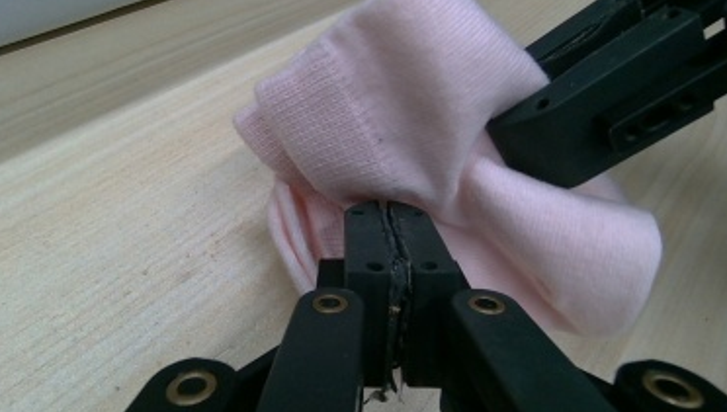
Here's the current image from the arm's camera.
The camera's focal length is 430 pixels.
How far from the camera would you say pixel (200, 307) is in cm? 10.9 cm
Depth ordering question: pixel (208, 34) in front of pixel (116, 116) relative to the camera? no
Please tell me the depth of pixel (299, 151) as seen from the camera. Use cm. 9.1 cm
How far away from the viewer does pixel (49, 315) sit in cm? 9.9 cm
How far away from the viewer does pixel (466, 233) sit in cm? 10.3 cm
20 cm: is pixel (157, 256) farther than that from the camera? no
How far would I have to move to get from pixel (466, 233) to pixel (208, 34) in a straight line in cm? 13.2 cm
